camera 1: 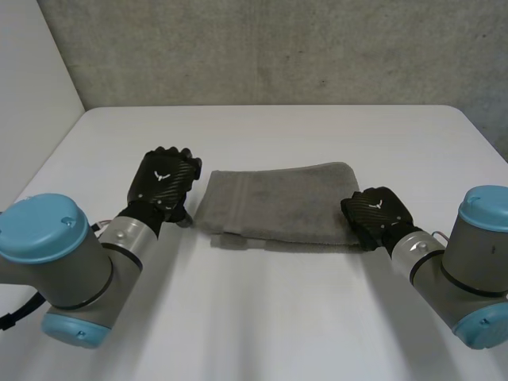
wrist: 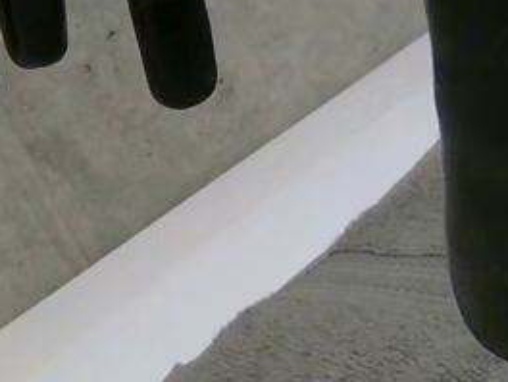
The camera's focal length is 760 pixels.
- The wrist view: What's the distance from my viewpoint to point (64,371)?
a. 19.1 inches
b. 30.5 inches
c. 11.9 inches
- a
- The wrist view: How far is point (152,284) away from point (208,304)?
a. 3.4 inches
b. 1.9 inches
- a
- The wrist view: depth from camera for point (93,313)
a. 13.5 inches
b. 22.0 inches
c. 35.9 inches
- b
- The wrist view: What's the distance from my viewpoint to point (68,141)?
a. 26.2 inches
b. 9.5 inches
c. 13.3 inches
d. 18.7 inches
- a
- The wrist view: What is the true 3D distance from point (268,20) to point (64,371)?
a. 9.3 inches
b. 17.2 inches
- b
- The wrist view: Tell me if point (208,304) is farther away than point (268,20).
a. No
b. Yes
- a
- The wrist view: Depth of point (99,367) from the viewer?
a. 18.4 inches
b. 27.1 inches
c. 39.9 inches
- a
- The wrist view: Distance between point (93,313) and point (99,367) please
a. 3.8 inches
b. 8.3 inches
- a
